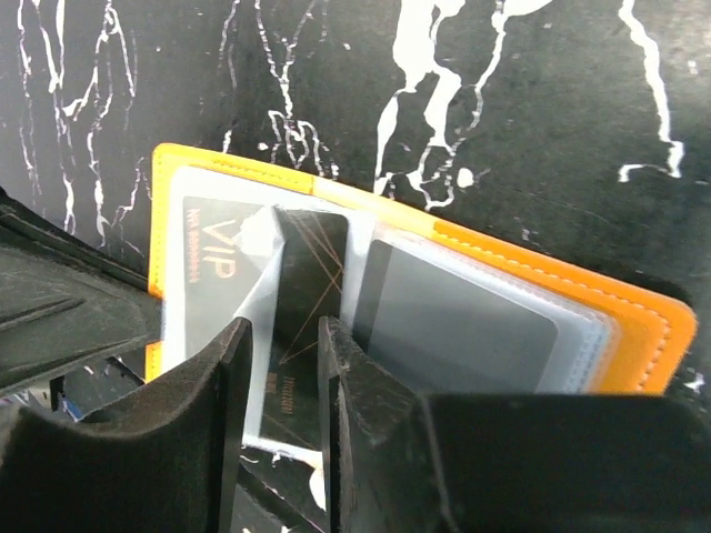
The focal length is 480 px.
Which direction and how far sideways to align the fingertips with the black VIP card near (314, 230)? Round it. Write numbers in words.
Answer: one centimetre to the right
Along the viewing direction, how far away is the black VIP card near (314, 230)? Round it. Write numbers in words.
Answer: fifteen centimetres
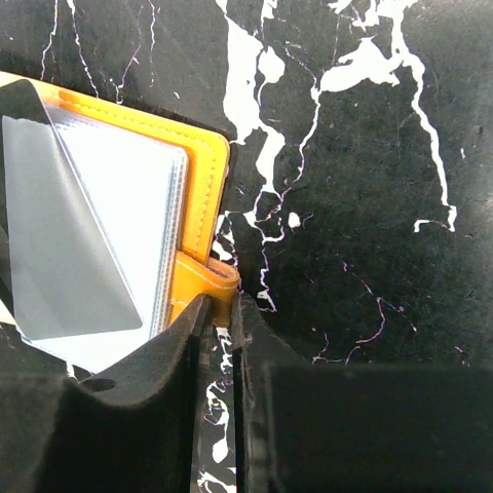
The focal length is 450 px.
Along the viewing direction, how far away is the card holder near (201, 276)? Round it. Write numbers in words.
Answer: fourteen centimetres
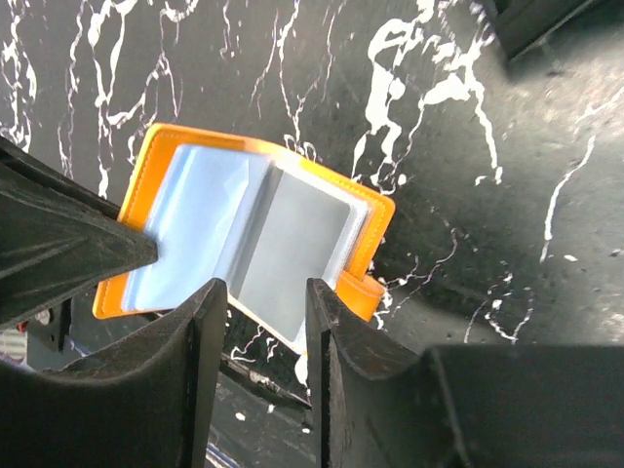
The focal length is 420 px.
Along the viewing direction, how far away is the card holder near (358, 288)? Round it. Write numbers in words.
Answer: twenty-one centimetres
